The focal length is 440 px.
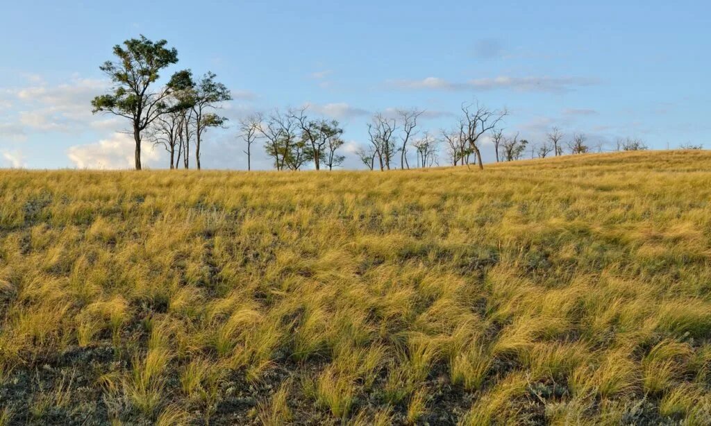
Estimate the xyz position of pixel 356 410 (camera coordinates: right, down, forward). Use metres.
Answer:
(0.01, 1.70, 3.82)

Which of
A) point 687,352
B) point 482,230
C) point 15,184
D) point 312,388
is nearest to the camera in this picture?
point 312,388

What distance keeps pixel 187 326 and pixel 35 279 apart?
2.37 m

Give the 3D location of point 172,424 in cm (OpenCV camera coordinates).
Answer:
(-146, 169, 354)

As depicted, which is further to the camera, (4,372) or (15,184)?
(15,184)

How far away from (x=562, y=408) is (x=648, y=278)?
14.5 feet

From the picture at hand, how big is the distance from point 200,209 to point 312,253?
4.10 m

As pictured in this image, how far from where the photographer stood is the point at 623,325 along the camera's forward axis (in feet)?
17.6

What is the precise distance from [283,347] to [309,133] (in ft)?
177

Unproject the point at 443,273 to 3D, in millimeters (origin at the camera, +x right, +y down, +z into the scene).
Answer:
(1342, 918, 6789)

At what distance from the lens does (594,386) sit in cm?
410

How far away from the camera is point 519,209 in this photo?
39.2 feet

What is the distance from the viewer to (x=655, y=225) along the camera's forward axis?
33.1ft

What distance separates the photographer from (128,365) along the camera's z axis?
4305 millimetres

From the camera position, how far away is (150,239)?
25.0 ft

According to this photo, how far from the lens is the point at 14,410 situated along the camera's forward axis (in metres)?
3.61

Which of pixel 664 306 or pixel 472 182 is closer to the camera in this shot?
pixel 664 306

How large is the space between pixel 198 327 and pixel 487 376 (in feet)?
10.2

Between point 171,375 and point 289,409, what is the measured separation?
1240 mm

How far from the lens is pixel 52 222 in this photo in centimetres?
878

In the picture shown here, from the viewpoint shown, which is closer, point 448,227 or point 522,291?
point 522,291

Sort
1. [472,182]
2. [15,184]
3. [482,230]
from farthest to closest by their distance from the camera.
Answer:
[472,182] > [15,184] > [482,230]

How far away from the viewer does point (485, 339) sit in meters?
4.99
